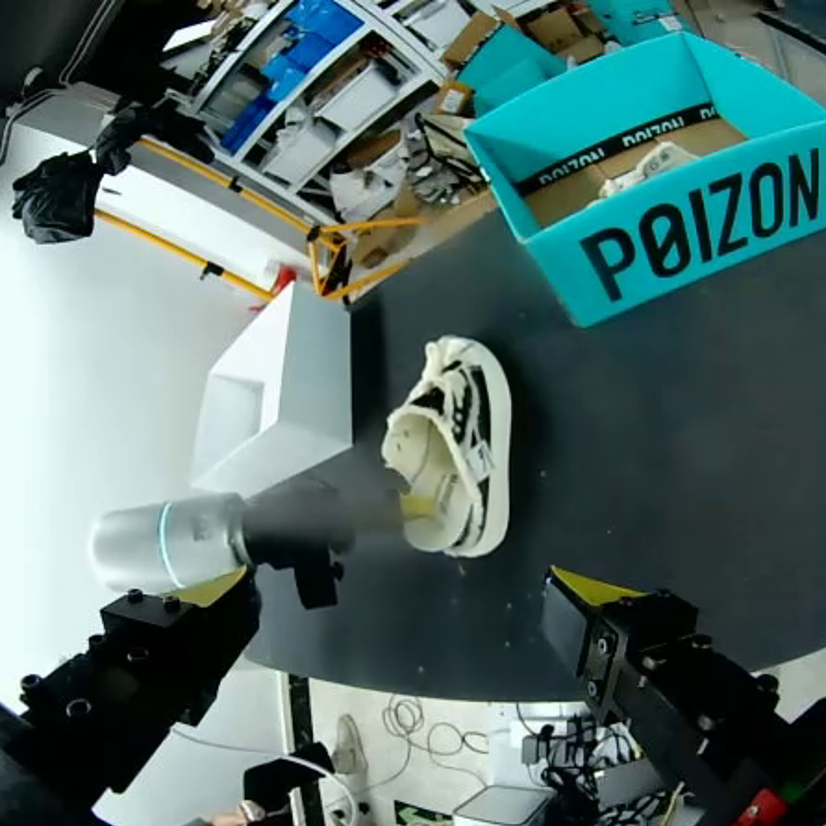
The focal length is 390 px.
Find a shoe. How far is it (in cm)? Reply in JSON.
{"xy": [465, 447], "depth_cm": 38.0}
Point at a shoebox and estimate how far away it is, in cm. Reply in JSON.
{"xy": [697, 206], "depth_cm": 22.4}
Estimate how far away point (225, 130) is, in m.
1.667
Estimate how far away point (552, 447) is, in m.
0.394
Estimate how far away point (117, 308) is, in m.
1.468
